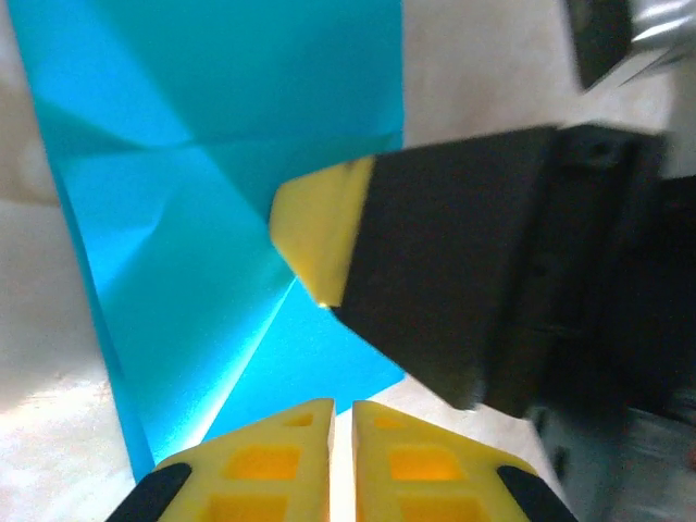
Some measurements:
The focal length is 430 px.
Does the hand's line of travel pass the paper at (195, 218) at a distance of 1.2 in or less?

no

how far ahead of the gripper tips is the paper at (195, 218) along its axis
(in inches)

1.3 in

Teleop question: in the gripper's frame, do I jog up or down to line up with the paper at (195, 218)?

up

